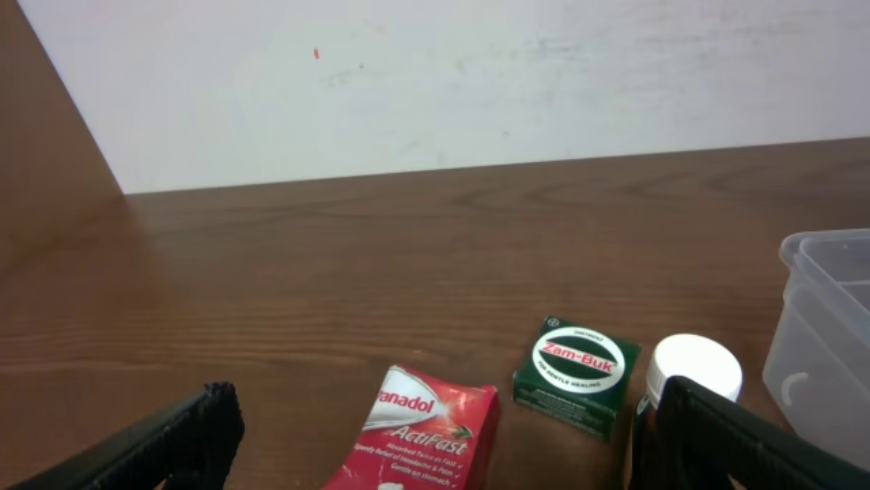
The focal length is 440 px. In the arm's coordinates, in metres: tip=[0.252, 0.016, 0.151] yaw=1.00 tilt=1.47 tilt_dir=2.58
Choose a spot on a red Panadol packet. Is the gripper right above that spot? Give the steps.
Red Panadol packet: pixel (423, 436)
Where the gripper would land: below the image
Error right in the image ≈ -0.018 m
Error up in the image ≈ 0.081 m
Image right, in the arm's axes = (cos(yaw), sin(yaw)) = (cos(1.00), sin(1.00)) = (0.540, 0.841)
Image up, in the arm's axes = (-sin(yaw), cos(yaw)) = (-0.841, 0.540)
Move = error right · image right + error up · image up = -0.018 · (0.540, 0.841) + 0.081 · (-0.841, 0.540) = (-0.078, 0.029) m
Target = tip + move = (0.252, 0.016) + (-0.078, 0.029) = (0.174, 0.045) m
Distance to move = √((-0.078)² + 0.029²) = 0.083 m
Lined up (within 0.02 m)? 0.083 ≥ 0.02, so no
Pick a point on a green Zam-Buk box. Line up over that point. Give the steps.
Green Zam-Buk box: pixel (578, 369)
Where the gripper would land: below the image
Error right in the image ≈ 0.076 m
Error up in the image ≈ 0.126 m
Image right, in the arm's axes = (cos(yaw), sin(yaw)) = (cos(1.00), sin(1.00)) = (0.540, 0.841)
Image up, in the arm's axes = (-sin(yaw), cos(yaw)) = (-0.841, 0.540)
Move = error right · image right + error up · image up = 0.076 · (0.540, 0.841) + 0.126 · (-0.841, 0.540) = (-0.065, 0.132) m
Target = tip + move = (0.252, 0.016) + (-0.065, 0.132) = (0.187, 0.148) m
Distance to move = √((-0.065)² + 0.132²) = 0.147 m
Lined up already (within 0.02 m)? 0.147 ≥ 0.02, so no
